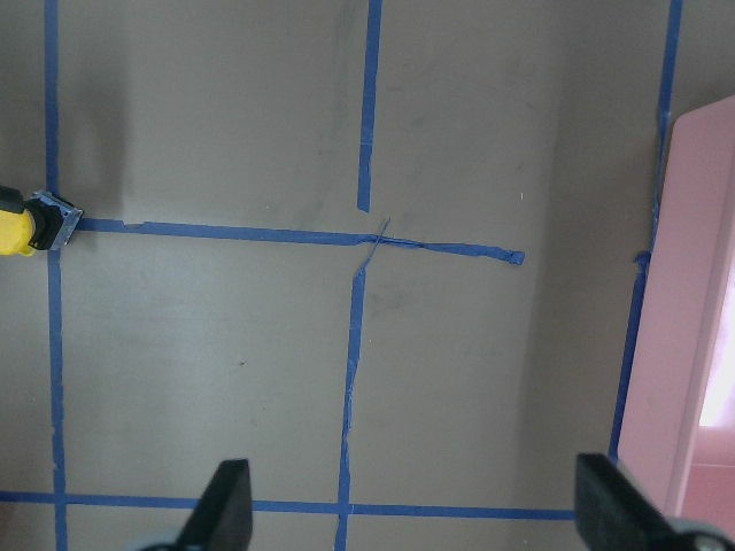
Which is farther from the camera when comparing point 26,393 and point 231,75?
point 26,393

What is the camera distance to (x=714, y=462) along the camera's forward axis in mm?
472

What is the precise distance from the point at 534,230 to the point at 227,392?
28.7cm

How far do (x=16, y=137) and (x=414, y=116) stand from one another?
0.31m

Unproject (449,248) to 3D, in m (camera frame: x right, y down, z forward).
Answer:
(0.066, -0.024, 0.435)

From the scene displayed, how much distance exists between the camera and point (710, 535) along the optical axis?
0.10 m

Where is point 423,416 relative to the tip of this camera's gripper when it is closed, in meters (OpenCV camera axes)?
(0.034, 0.061, 0.295)

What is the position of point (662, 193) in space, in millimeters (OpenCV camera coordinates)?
(239, -69, 435)

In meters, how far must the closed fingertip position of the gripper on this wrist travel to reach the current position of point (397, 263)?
0.28

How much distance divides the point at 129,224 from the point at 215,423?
17.8cm

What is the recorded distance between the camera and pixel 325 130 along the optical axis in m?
0.42

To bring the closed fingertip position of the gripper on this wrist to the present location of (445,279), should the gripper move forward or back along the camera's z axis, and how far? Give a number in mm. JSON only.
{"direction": "forward", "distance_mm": 278}

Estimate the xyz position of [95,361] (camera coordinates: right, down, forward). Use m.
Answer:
(-0.224, 0.068, 0.437)

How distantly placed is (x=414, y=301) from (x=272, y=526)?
9.19 inches

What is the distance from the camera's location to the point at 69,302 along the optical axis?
16.89 inches

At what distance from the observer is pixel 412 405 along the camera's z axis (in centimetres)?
45.4

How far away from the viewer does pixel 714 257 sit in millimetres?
357

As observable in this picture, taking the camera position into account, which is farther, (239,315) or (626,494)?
(239,315)

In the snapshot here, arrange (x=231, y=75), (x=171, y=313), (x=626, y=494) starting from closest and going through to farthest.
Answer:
1. (x=626, y=494)
2. (x=231, y=75)
3. (x=171, y=313)

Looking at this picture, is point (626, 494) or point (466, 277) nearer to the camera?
point (626, 494)

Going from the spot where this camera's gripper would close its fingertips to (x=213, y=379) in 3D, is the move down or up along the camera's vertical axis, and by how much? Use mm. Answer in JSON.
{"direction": "down", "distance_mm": 27}

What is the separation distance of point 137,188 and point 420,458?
323mm

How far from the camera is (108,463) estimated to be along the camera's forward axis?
0.45 m

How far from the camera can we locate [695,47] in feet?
1.37

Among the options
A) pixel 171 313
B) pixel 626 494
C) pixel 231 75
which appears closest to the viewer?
pixel 626 494

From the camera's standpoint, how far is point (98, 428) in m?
0.45

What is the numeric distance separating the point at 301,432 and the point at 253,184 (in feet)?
0.69
